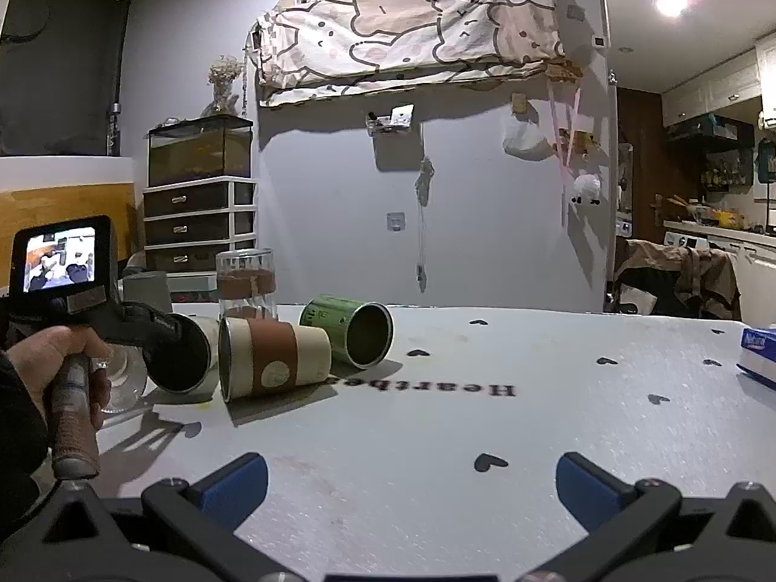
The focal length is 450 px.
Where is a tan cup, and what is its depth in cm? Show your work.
Location: (263, 358)
Opposite edges: (275, 321), (275, 392)
Size in the image = 392 - 321 = 71 px
True size ~ 6.7 cm
Distance = focal length * true size / size in the image = 450 * 6.7 / 71 = 42.5 cm
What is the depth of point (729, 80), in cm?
178.8
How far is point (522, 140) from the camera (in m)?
1.201
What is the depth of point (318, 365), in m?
0.427
